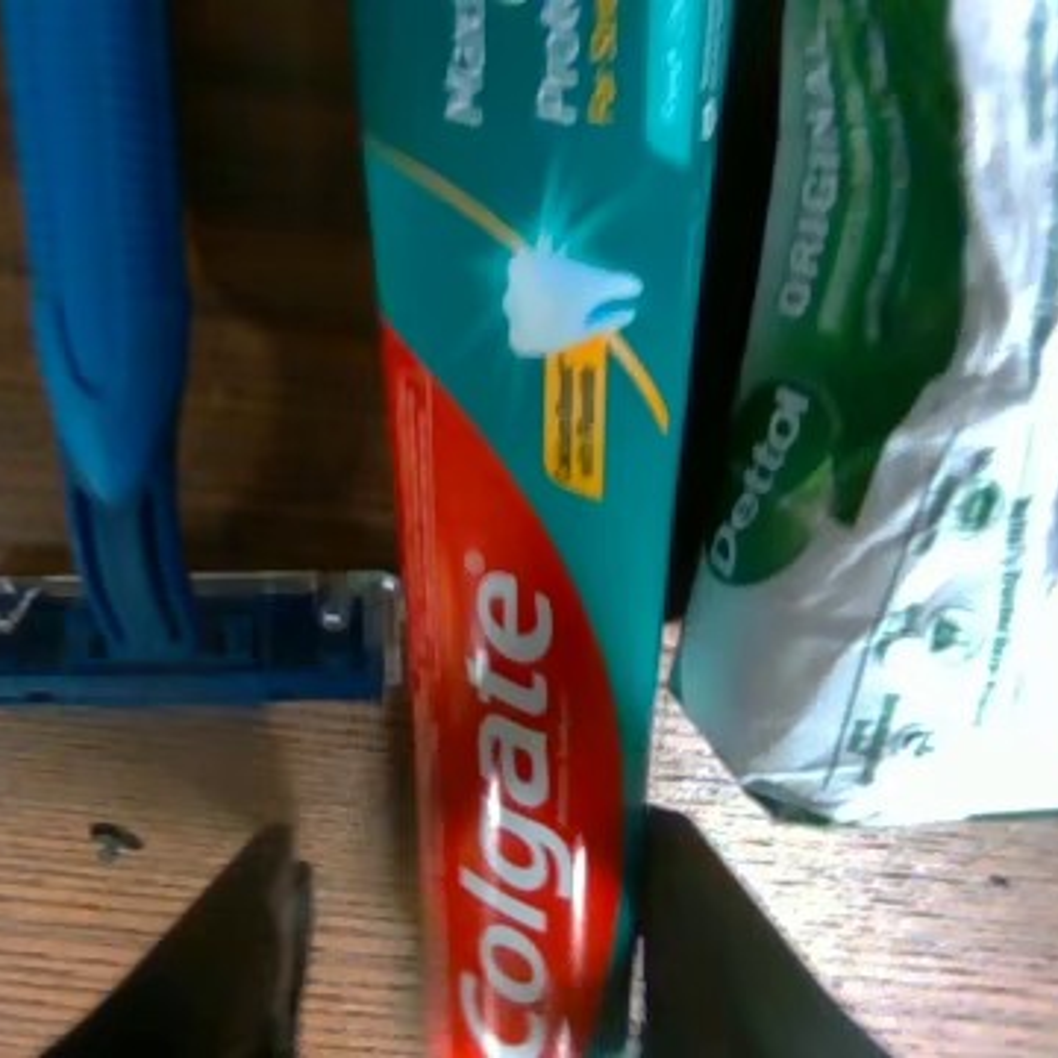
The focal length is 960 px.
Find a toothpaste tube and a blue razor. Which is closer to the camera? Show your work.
Toothpaste tube: pixel (542, 101), depth ≈ 6.1 cm
Blue razor: pixel (130, 633), depth ≈ 8.5 cm
Compare the depths: 6.1 < 8.5
Answer: toothpaste tube
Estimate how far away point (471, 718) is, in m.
0.08
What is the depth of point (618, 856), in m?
0.08
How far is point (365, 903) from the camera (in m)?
0.11
